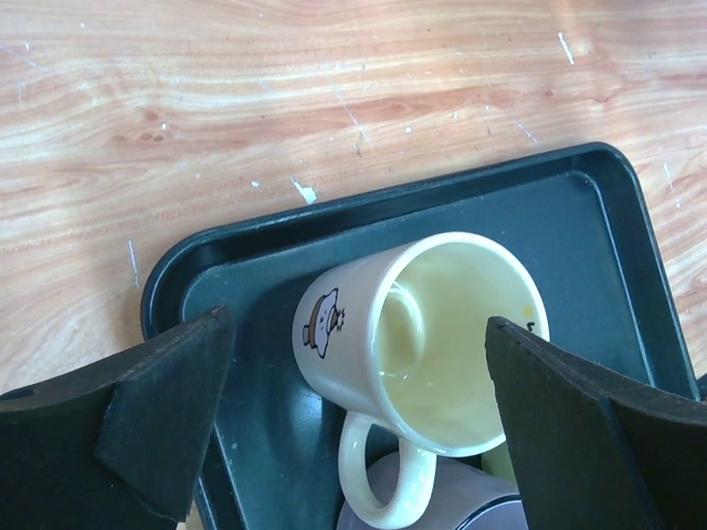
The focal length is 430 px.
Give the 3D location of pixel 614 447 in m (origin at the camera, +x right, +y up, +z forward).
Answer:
(0.044, -0.031, 0.073)

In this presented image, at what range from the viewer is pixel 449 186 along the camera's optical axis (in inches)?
9.89

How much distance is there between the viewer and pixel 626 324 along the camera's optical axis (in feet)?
1.087

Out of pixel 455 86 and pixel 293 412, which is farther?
pixel 455 86

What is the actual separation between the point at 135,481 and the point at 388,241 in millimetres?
188

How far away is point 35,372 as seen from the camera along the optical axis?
0.180m

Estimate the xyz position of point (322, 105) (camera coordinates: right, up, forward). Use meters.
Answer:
(-0.022, 0.094, 0.246)

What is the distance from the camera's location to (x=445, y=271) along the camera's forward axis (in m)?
0.194

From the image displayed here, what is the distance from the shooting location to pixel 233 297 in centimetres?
21.5

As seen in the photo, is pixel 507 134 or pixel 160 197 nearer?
pixel 160 197

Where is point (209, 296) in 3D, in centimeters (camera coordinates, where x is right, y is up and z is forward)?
(-7.4, -1.3, 21.0)

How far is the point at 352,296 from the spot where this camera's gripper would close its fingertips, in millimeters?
14

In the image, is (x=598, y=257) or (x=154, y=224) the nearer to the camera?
(x=154, y=224)

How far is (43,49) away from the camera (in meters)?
0.193

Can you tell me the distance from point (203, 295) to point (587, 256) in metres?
0.271

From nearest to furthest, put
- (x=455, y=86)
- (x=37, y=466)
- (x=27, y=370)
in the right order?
(x=37, y=466)
(x=27, y=370)
(x=455, y=86)

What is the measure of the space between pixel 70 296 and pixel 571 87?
1.188 ft

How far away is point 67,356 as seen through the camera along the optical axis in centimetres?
18.5

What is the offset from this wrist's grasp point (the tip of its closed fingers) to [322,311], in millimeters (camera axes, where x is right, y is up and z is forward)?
(-16, 0, 37)

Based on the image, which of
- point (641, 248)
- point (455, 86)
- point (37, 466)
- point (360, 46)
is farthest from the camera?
point (641, 248)

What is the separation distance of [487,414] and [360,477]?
7.0cm

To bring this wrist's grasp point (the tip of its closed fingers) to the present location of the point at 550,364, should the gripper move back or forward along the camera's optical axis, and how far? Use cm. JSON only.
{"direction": "back", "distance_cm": 5.1}

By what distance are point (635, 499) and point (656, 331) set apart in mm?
318

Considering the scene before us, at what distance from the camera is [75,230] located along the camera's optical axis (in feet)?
0.626

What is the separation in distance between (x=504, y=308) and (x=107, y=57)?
21.7 centimetres

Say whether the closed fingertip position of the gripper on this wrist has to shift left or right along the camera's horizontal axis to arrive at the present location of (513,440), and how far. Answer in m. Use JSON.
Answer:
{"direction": "right", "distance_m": 0.044}

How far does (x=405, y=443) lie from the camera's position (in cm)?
15.8
